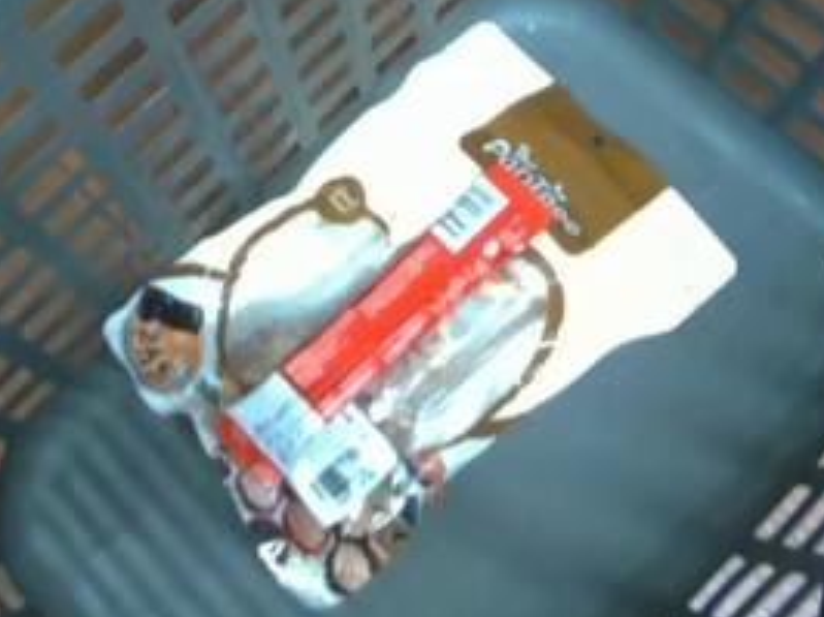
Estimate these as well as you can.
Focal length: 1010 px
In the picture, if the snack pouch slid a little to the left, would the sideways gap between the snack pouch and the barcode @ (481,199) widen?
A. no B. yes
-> B
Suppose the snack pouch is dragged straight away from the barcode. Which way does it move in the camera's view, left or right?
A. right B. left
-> B
